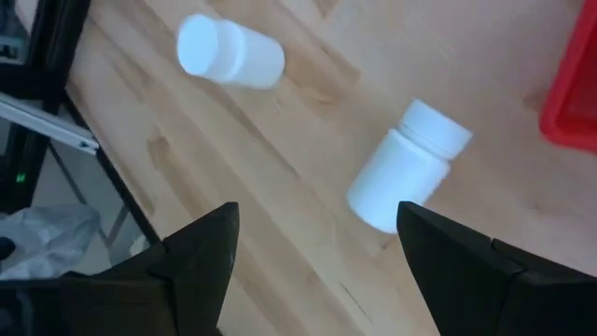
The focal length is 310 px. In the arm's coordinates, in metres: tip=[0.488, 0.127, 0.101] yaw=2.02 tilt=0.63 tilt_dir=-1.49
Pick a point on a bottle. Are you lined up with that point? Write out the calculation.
Bottle: pixel (405, 171)
Where the gripper would land if lowered straight down: (387, 185)
Error right in the picture ≈ 0.008 m
Error up in the picture ≈ 0.008 m
Picture right, in the arm's axes = (cos(yaw), sin(yaw)) = (cos(2.02), sin(2.02)) = (-0.434, 0.901)
Picture up, in the arm's axes = (-sin(yaw), cos(yaw)) = (-0.901, -0.434)
Move = error right * picture right + error up * picture up = 0.008 * (-0.434, 0.901) + 0.008 * (-0.901, -0.434) = (-0.011, 0.004) m
Goal = tip + move = (0.488, 0.127) + (-0.011, 0.004) = (0.477, 0.131) m
Length of the move = sqrt((-0.011)^2 + 0.004^2) = 0.012 m
Lined up (within 0.02 m)? 0.012 < 0.02, so yes
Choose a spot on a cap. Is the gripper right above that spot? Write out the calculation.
Cap: pixel (427, 127)
Where the gripper would land if lowered straight down: (387, 185)
Error right in the picture ≈ 0.018 m
Error up in the picture ≈ 0.031 m
Picture right, in the arm's axes = (cos(yaw), sin(yaw)) = (cos(2.02), sin(2.02)) = (-0.434, 0.901)
Picture up, in the arm's axes = (-sin(yaw), cos(yaw)) = (-0.901, -0.434)
Move = error right * picture right + error up * picture up = 0.018 * (-0.434, 0.901) + 0.031 * (-0.901, -0.434) = (-0.036, 0.003) m
Goal = tip + move = (0.488, 0.127) + (-0.036, 0.003) = (0.452, 0.130) m
Length of the move = sqrt((-0.036)^2 + 0.003^2) = 0.036 m
Lined up (within 0.02 m)? 0.036 >= 0.02, so no
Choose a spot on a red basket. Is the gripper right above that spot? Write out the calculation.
Red basket: pixel (562, 119)
Where the gripper would land if lowered straight down: (387, 185)
Error right in the picture ≈ 0.069 m
Error up in the picture ≈ 0.035 m
Picture right, in the arm's axes = (cos(yaw), sin(yaw)) = (cos(2.02), sin(2.02)) = (-0.434, 0.901)
Picture up, in the arm's axes = (-sin(yaw), cos(yaw)) = (-0.901, -0.434)
Move = error right * picture right + error up * picture up = 0.069 * (-0.434, 0.901) + 0.035 * (-0.901, -0.434) = (-0.061, 0.047) m
Goal = tip + move = (0.488, 0.127) + (-0.061, 0.047) = (0.427, 0.174) m
Length of the move = sqrt((-0.061)^2 + 0.047^2) = 0.077 m
Lined up (within 0.02 m)? 0.077 >= 0.02, so no
